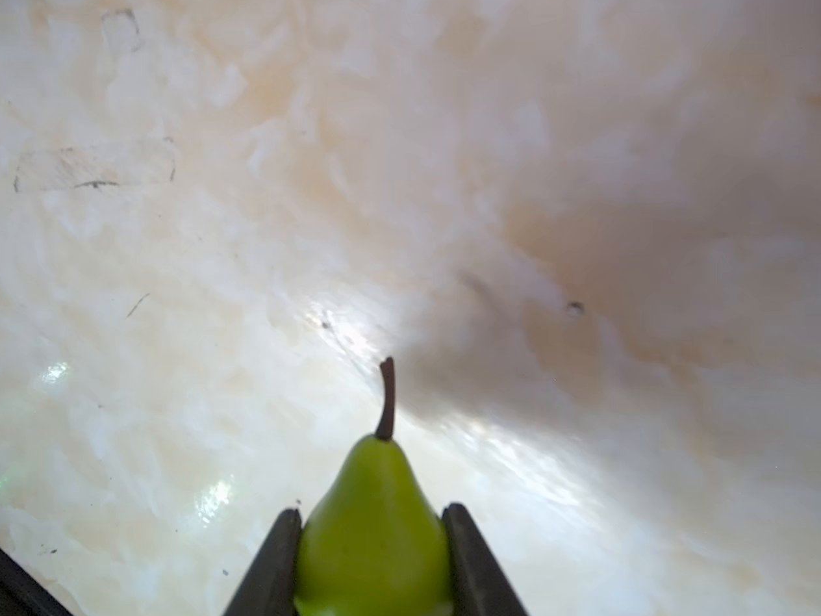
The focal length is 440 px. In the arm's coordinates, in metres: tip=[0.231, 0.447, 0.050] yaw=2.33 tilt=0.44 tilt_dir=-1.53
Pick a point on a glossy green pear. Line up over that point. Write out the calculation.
Glossy green pear: at (375, 577)
Where the gripper would land: (369, 529)
Offset right in the image ≈ 0.008 m
Offset up in the image ≈ 0.008 m (as if seen from straight overhead; perspective puts the point's pixel below the landing spot)
Image right, in the arm's axes = (cos(yaw), sin(yaw)) = (cos(2.33), sin(2.33)) = (-0.688, 0.725)
Image up, in the arm's axes = (-sin(yaw), cos(yaw)) = (-0.725, -0.688)
Move = offset right * image right + offset up * image up = 0.008 * (-0.688, 0.725) + 0.008 * (-0.725, -0.688) = (-0.011, 0.000) m
New position = tip + move = (0.231, 0.447) + (-0.011, 0.000) = (0.220, 0.447) m
Length of the move = sqrt((-0.011)^2 + 0.000^2) = 0.011 m
Lined up before moving (within 0.02 m)? 0.011 < 0.02, so yes
